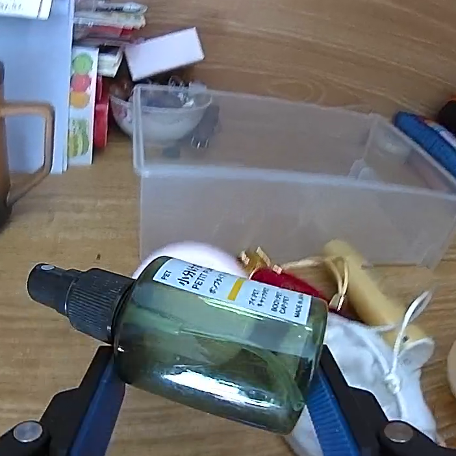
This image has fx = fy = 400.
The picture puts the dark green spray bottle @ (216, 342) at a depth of 97 mm.
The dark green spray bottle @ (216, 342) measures 37 mm across.
